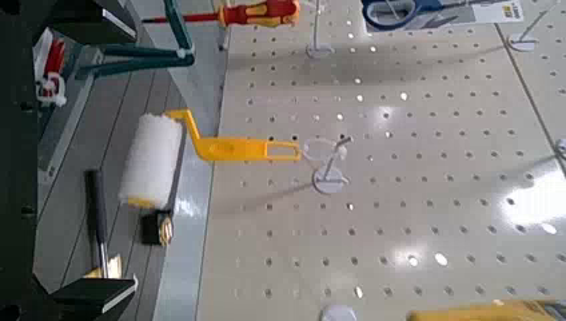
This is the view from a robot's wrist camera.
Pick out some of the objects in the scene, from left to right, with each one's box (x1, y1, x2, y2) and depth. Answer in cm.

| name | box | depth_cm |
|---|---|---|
| red white object | [33, 29, 67, 107] | 27.9 |
| green metal frame | [76, 0, 195, 79] | 31.3 |
| black handled tool | [85, 170, 108, 278] | 51.7 |
| yellow paint roller | [119, 110, 302, 209] | 24.8 |
| small black object | [142, 211, 174, 246] | 68.7 |
| yellow tool | [166, 110, 302, 160] | 25.8 |
| white pegboard hook | [306, 0, 335, 59] | 41.9 |
| white pegboard hook | [312, 136, 352, 194] | 32.9 |
| white pegboard hook | [507, 0, 561, 52] | 40.3 |

